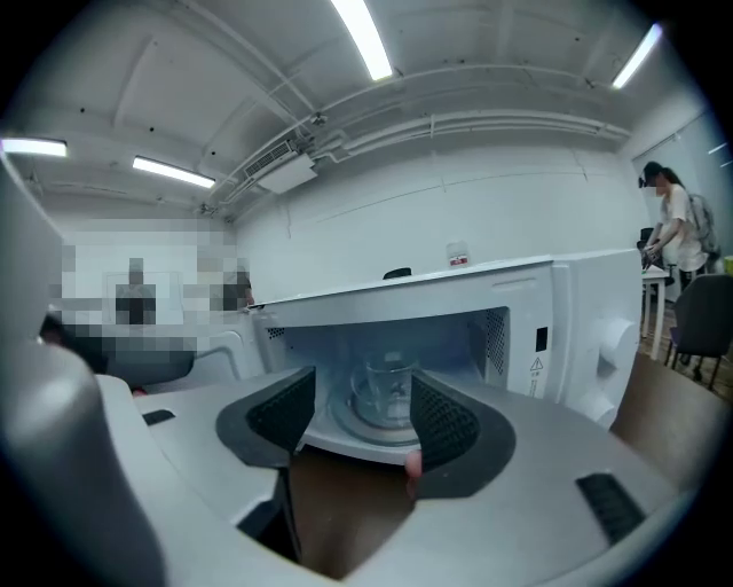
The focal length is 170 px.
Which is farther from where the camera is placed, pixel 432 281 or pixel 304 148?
pixel 304 148

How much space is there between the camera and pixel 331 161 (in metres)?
2.38

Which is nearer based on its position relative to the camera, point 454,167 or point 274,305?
point 274,305

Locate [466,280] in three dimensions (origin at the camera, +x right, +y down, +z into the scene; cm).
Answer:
(8.2, -0.6, 12.6)

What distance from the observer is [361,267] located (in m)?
2.44

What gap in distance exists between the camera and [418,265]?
2.16m

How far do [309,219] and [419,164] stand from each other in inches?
74.34

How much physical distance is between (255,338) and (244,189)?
3544 mm

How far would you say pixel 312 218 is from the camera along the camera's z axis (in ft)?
8.81

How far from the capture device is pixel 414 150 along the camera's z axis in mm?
2029

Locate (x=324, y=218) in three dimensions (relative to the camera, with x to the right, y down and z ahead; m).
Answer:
(-0.631, -1.101, 2.601)

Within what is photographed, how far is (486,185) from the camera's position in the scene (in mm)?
1755

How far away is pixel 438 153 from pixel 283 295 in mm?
3382

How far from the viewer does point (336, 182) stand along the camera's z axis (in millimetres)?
2485

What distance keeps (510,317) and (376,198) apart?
2522 mm

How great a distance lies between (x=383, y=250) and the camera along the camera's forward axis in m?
2.31

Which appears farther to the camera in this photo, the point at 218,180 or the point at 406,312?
the point at 218,180
